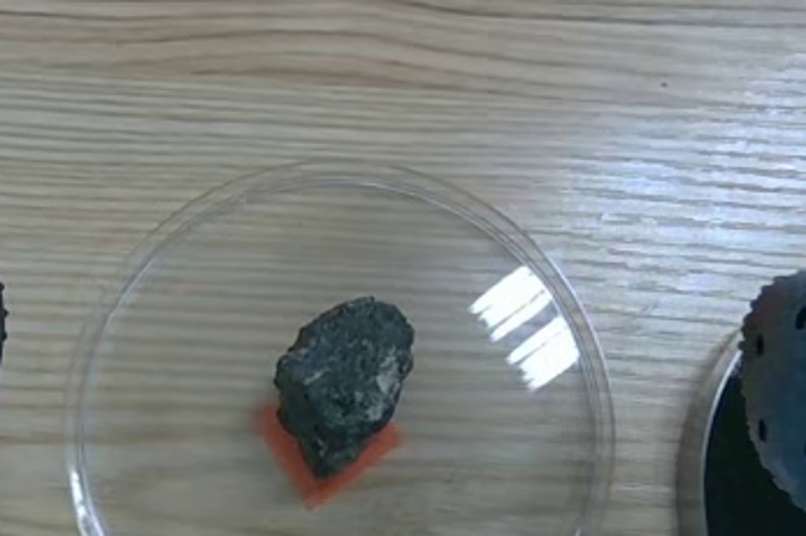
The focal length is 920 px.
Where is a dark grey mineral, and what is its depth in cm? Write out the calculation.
Pixel: (342, 374)
Endpoints: (293, 432), (403, 313)
Span in pixels = sqrt((403 - 293)^2 + (432 - 313)^2) = 162 px
Actual span: about 2.7 cm
Depth = focal length * actual span / span in pixels = 920 * 2.7 / 162 = 15.3 cm
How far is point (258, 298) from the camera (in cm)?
17.3
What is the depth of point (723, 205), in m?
0.17
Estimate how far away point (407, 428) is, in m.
0.17
